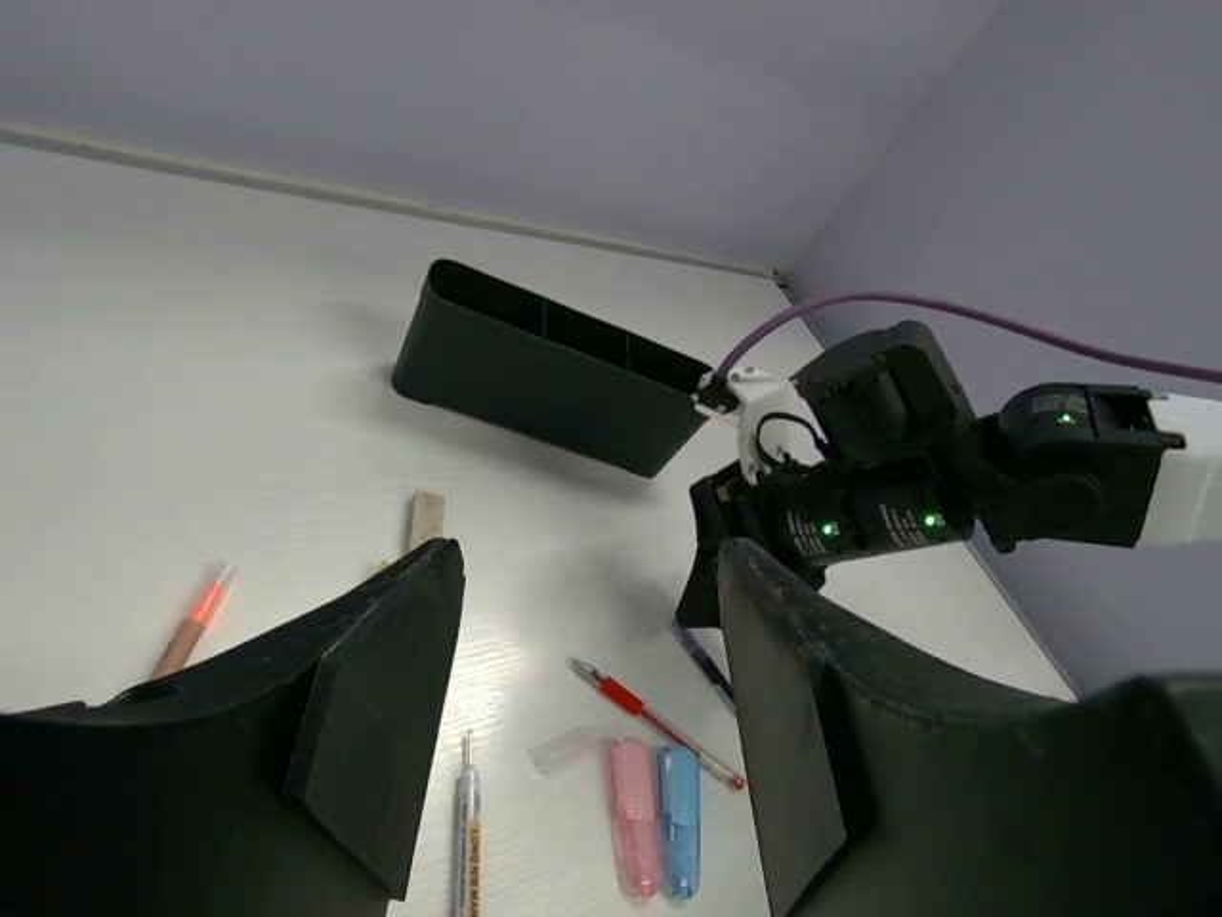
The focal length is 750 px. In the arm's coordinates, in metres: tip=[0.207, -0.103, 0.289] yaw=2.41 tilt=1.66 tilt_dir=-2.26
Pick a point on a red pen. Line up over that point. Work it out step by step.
Red pen: at (587, 673)
Where the gripper would land: (304, 906)
Offset right in the image ≈ 0.136 m
Offset up in the image ≈ 0.151 m
Image right, in the arm's axes = (cos(yaw), sin(yaw)) = (cos(2.41), sin(2.41)) = (-0.744, 0.668)
Image up, in the arm's axes = (-sin(yaw), cos(yaw)) = (-0.668, -0.744)
Move = offset right × image right + offset up × image up = 0.136 × (-0.744, 0.668) + 0.151 × (-0.668, -0.744) = (-0.202, -0.021) m
Target = tip + move = (0.207, -0.103) + (-0.202, -0.021) = (0.005, -0.124) m
Distance to move = √((-0.202)² + (-0.021)²) = 0.203 m
Lined up already (within 0.02 m)? 0.203 ≥ 0.02, so no
